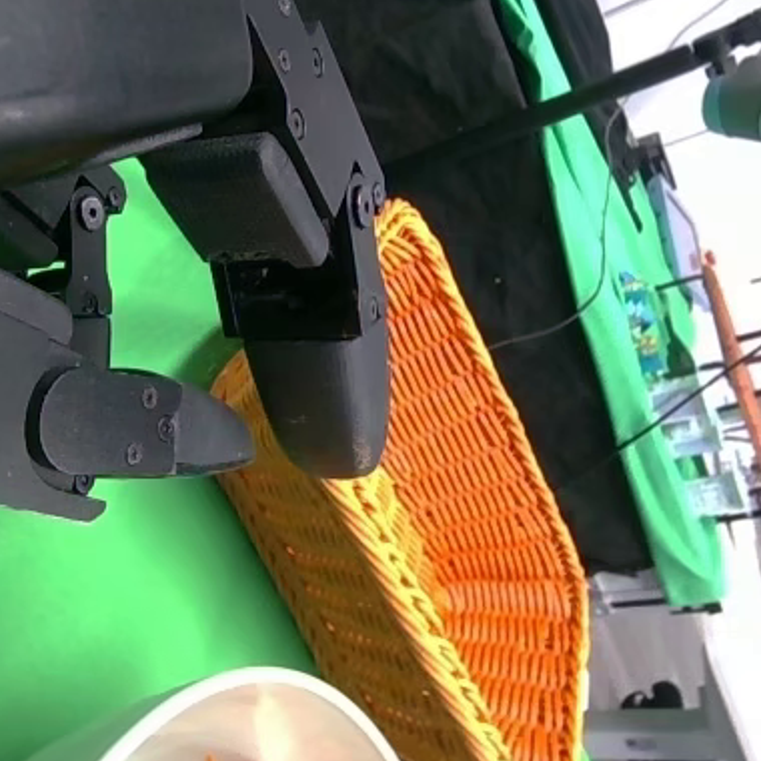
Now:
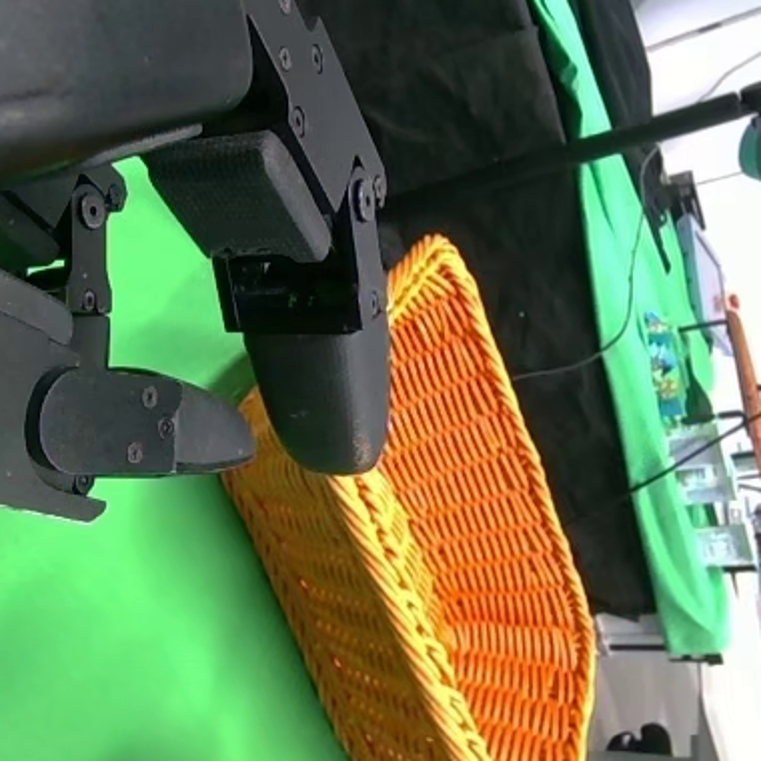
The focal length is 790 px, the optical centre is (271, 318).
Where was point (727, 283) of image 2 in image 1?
[702, 240]
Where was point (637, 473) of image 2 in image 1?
[624, 430]
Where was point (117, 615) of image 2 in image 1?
[104, 591]
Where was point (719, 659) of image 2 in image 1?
[718, 608]
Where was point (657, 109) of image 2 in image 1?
[616, 68]
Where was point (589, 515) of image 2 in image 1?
[579, 476]
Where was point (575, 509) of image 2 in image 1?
[565, 471]
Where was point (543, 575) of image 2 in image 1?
[531, 529]
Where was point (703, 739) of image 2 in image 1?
[710, 689]
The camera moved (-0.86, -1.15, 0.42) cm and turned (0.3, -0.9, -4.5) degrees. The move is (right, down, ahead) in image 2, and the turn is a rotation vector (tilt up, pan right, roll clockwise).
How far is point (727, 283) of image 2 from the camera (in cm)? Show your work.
In image 1: (702, 240)
Lens distortion: small
With the camera's turn undone = (702, 240) rotated by (-0.3, 0.9, 4.5) degrees = (723, 278)
Disparity in y = 278 − 283 = -5 px, too small to triangulate
Depth ≈ 181.6 cm
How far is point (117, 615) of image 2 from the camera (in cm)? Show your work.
In image 1: (104, 591)
Lens distortion: small
With the camera's turn undone = (104, 591) rotated by (-0.3, 0.9, 4.5) degrees = (96, 581)
Disparity in y = 581 − 615 = -34 px
Pixels from centre = 581 − 318 = 263 px
Depth = (focal length × move down − pixels from centre × move ahead) / disparity = (790 × (-1.15) − 263 × 0.42) / (-34) = (-908.5 − 110.46) / (-34) = -1018.96 / (-34) = 30.0 cm
